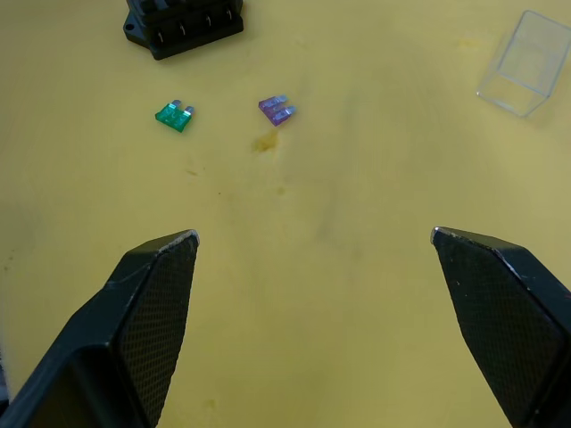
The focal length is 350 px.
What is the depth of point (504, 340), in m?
0.071
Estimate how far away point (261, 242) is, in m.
0.189
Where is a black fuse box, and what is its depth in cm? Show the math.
Position in the image: (169, 27)
Opposite edges: (124, 29), (243, 29)
Span in the image = 243 - 124 = 119 px
True span ≈ 7.6 cm
Depth = focal length · true span / span in the image = 350 · 7.6 / 119 = 22.4 cm
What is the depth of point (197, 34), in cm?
21.9
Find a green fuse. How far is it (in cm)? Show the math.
Position in the image: (171, 115)
Opposite edges: (164, 108), (189, 121)
Span in the image = √((189 - 164)² + (121 - 108)²) = 28 px
True span ≈ 1.7 cm
Depth = focal length · true span / span in the image = 350 · 1.7 / 28 = 21.2 cm
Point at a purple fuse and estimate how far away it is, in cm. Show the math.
Position in the image: (274, 109)
Opposite edges: (269, 98), (286, 119)
Span in the image = √((286 - 269)² + (119 - 98)²) = 27 px
True span ≈ 1.7 cm
Depth = focal length · true span / span in the image = 350 · 1.7 / 27 = 22.0 cm
